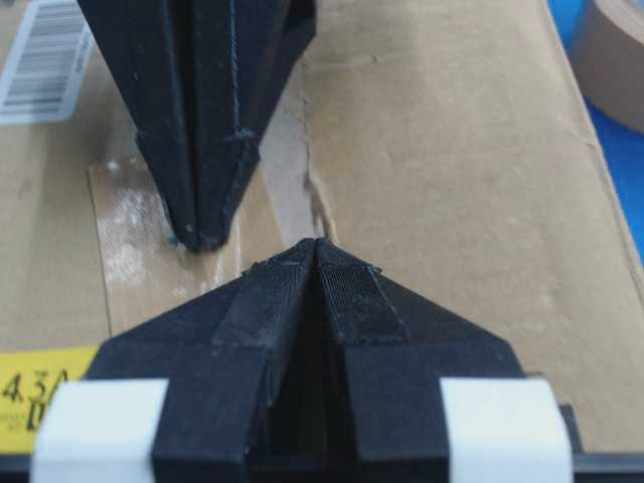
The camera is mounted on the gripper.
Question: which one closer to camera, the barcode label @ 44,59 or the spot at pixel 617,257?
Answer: The spot at pixel 617,257.

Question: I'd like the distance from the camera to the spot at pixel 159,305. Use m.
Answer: 0.149 meters.

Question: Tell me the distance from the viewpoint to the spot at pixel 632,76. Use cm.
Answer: 27.7 centimeters.

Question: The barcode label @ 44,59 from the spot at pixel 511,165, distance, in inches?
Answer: 5.5 inches.

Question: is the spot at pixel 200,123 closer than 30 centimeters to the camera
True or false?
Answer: True.

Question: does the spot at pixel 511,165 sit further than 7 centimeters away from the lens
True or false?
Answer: True.

